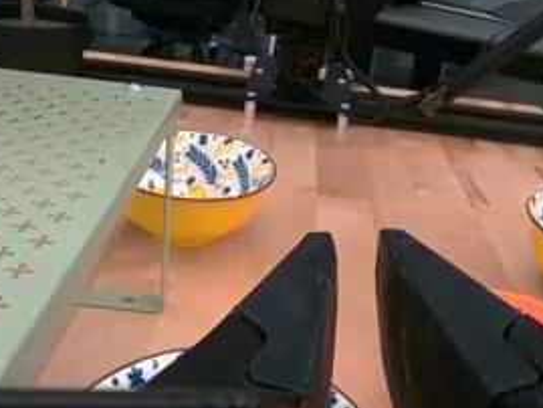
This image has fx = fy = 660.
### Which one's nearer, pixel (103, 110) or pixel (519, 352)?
pixel (519, 352)

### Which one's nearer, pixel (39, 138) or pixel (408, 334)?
pixel (408, 334)

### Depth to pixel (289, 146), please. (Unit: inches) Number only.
26.4

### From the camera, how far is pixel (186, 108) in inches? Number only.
29.6

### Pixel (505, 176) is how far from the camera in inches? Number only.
25.9

